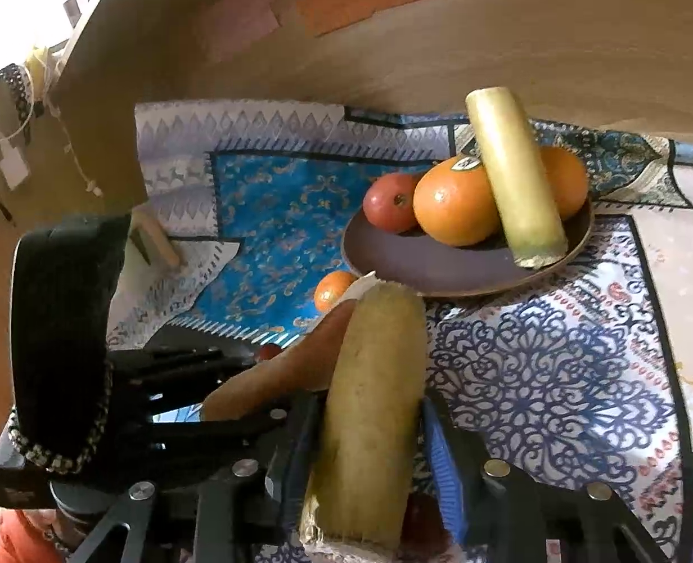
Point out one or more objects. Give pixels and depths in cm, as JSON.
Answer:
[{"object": "cane stalk", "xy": [372, 396], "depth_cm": 9.4}, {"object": "patterned cloth", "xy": [546, 384], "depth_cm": 13.5}]

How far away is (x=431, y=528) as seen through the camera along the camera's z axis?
10.5cm

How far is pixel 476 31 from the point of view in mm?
267

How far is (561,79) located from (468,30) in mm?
104

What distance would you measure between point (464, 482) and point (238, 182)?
0.374 metres

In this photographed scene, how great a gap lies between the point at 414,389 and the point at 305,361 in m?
0.068

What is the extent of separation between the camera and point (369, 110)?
14.01 inches

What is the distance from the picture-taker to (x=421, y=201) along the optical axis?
23.1 centimetres

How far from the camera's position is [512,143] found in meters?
0.174

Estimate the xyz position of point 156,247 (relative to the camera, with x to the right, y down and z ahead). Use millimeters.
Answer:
(-245, -49, 399)

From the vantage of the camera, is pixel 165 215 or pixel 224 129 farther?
pixel 165 215

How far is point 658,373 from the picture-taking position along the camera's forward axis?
10.9 cm

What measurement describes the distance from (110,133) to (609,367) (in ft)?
1.941

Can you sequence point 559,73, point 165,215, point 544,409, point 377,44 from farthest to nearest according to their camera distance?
point 165,215 > point 377,44 > point 559,73 > point 544,409

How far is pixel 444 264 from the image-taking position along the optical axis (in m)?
0.233

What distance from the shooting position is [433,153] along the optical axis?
35.9 cm

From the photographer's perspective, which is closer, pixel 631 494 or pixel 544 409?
pixel 631 494

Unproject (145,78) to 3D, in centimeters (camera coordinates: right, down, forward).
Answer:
(-32.4, -33.4, 41.7)
